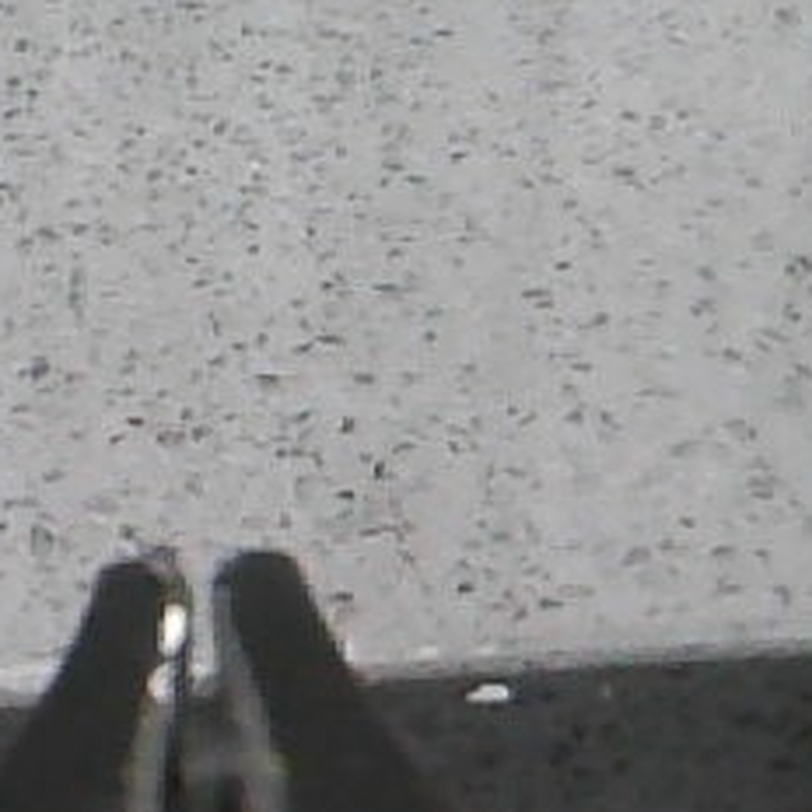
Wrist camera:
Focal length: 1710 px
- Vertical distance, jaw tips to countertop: 38 millimetres
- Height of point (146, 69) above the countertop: 0 millimetres
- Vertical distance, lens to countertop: 134 millimetres
